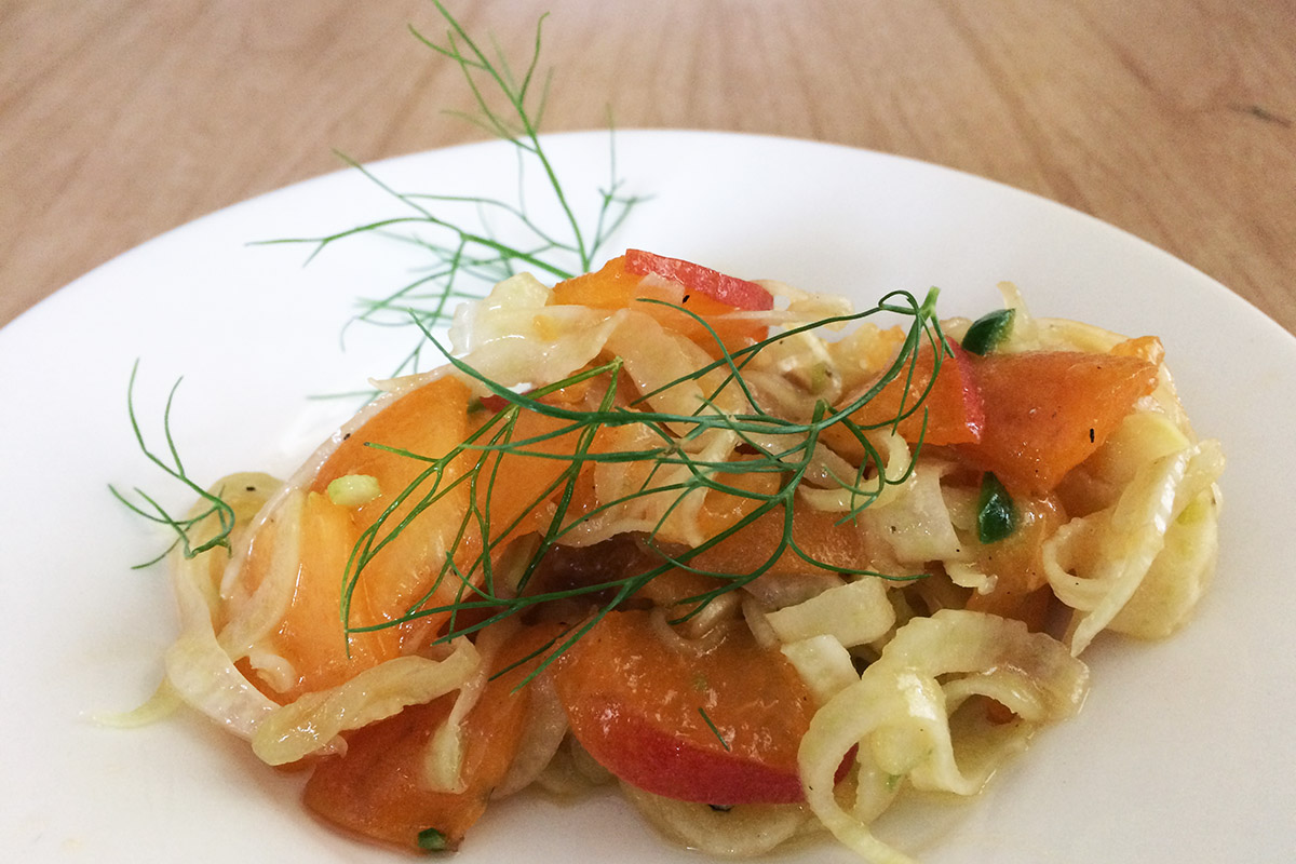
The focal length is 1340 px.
1. From this vantage point, how far off is the green fennel frond sprig at (663, 455) in millimetres? No need to be exact.
184 mm
2. camera to the curled fennel strip at (197, 611) distance pls
In millimetres, please. No need to be exact.
194 mm
3. What's the distance from my viewpoint to point (1030, 664) in millimetres? No need to be exact.
183 mm
4. Tell me the distance from the viewpoint to point (503, 500). In millimetres, please. No need to be exact.
189 mm
5. What's the camera depth reading for point (499, 663) in millimetres? No need to be exact.
193 mm
6. Let me know the depth of point (184, 258). In millimetres, please. No need to be exact.
243 mm
